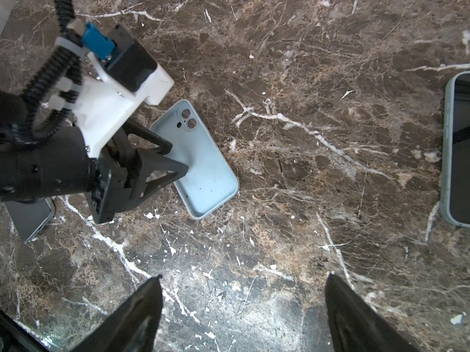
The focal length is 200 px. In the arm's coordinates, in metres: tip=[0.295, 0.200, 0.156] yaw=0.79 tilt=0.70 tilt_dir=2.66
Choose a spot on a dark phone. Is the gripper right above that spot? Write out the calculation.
Dark phone: pixel (31, 219)
Where the gripper would land: (271, 245)
Gap right in the image ≈ -0.382 m
Gap up in the image ≈ 0.027 m
Image right, in the arm's axes = (cos(yaw), sin(yaw)) = (cos(0.79), sin(0.79)) = (0.704, 0.710)
Image up, in the arm's axes = (-sin(yaw), cos(yaw)) = (-0.710, 0.704)
Move = gap right * image right + gap up * image up = -0.382 * (0.704, 0.710) + 0.027 * (-0.710, 0.704) = (-0.288, -0.252) m
Goal = tip + move = (0.295, 0.200) + (-0.288, -0.252) = (0.007, -0.052) m
Distance to move = sqrt((-0.288)^2 + (-0.252)^2) = 0.383 m
Lined up (within 0.02 m)? 0.383 >= 0.02, so no
